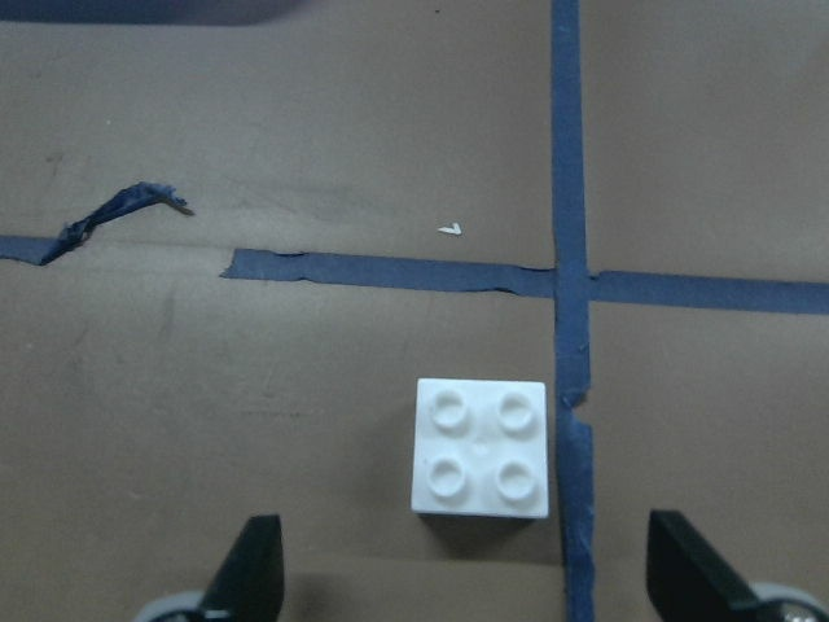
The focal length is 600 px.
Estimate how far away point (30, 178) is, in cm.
20.0
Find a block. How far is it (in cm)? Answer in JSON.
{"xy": [479, 428], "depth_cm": 14.5}
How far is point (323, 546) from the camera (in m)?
0.156
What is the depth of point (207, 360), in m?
0.175
